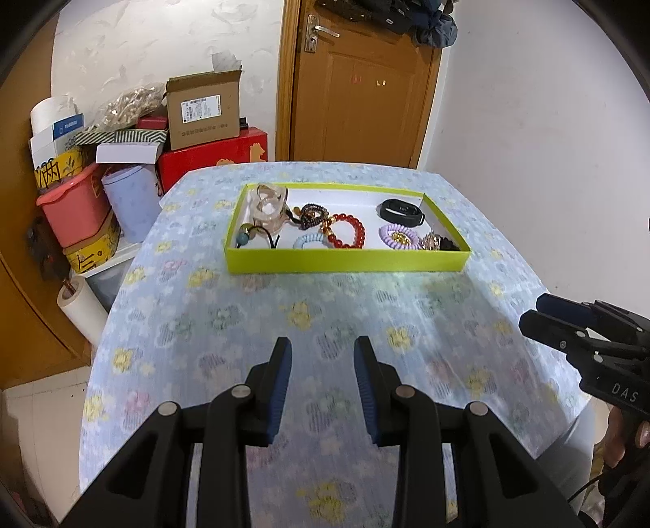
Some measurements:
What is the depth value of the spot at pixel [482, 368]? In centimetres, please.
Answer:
18.8 centimetres.
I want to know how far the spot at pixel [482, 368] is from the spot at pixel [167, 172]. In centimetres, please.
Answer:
91.4 centimetres.
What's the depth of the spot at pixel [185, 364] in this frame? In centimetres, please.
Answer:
17.1 centimetres.
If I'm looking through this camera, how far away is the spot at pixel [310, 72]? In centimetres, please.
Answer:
74.9 centimetres.
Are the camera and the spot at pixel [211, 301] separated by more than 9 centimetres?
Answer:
Yep.
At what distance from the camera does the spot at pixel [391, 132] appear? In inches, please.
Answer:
44.8 inches.
